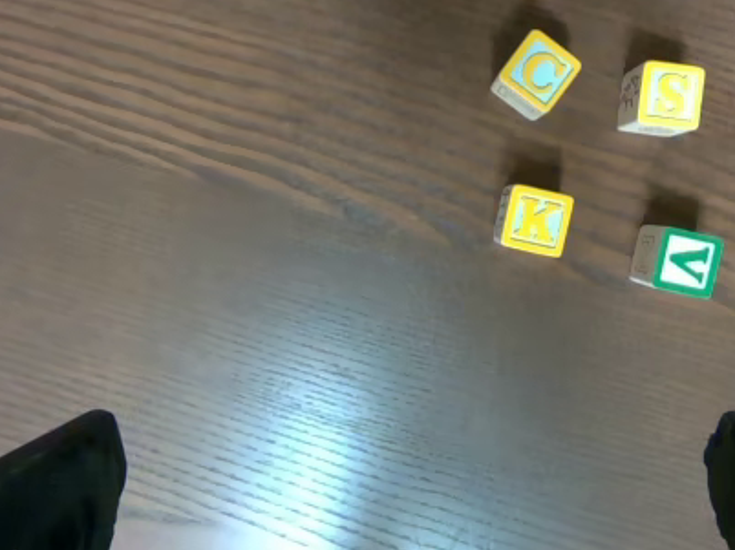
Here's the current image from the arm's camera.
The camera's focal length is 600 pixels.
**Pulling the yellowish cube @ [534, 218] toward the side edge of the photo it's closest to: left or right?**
Right

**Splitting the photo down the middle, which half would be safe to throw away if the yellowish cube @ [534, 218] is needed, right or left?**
Left

